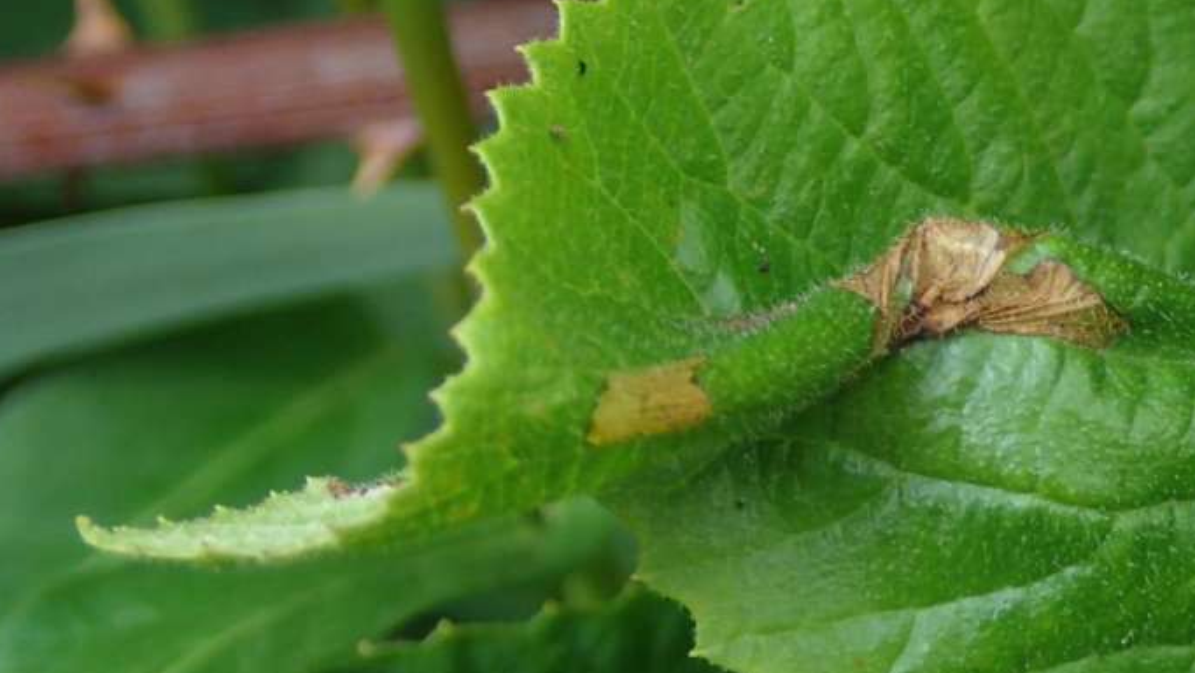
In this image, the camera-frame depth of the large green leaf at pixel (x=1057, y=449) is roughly 151 mm.
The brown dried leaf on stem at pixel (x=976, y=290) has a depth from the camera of 149 mm.
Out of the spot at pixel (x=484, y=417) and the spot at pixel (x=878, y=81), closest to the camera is the spot at pixel (x=484, y=417).
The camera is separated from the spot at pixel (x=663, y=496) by 153 mm.
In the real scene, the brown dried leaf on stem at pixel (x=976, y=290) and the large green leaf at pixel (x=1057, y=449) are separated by 9 mm, point to point.
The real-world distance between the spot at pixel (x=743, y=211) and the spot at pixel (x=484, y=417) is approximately 21 mm.
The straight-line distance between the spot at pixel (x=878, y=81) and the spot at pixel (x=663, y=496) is 23 mm.
